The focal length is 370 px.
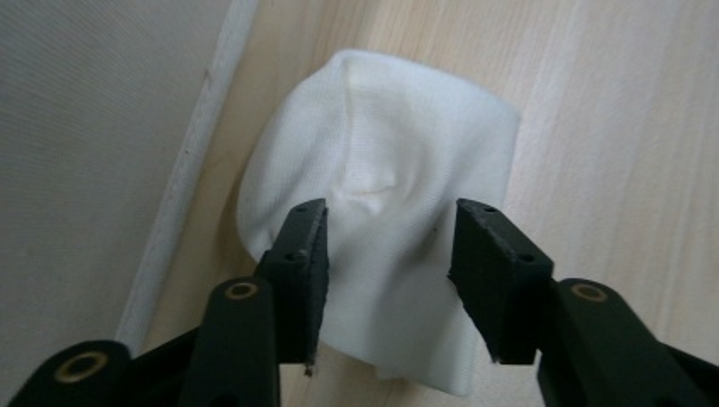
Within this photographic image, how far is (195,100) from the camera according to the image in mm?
111

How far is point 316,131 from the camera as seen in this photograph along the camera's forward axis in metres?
0.096

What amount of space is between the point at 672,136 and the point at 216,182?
15.6 cm

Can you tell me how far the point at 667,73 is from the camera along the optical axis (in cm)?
12.6

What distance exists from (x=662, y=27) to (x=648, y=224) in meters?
0.069

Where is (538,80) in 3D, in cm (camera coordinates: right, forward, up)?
(6.2, 12.5, 4.2)

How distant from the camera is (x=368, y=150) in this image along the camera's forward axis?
9.8 centimetres

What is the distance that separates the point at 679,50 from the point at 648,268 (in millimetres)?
77

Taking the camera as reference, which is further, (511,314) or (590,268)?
(590,268)

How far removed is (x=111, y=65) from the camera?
0.073 metres

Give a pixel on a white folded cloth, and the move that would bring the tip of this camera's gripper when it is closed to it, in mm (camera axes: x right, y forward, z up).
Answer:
(382, 194), offset (-4, -14, 9)

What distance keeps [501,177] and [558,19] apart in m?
0.061

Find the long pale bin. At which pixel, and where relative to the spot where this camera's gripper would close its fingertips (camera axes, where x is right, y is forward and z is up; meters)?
[87,128], offset (-0.064, -0.040, 0.022)

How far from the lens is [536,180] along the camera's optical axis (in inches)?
4.87

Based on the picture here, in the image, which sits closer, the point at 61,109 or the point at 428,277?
the point at 61,109

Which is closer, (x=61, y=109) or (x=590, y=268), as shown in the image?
(x=61, y=109)

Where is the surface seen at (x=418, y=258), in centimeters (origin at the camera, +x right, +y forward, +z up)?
(1.6, 9.9, -1.5)

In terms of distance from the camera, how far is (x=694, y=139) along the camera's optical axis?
12.6cm

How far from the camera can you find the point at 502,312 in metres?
0.070
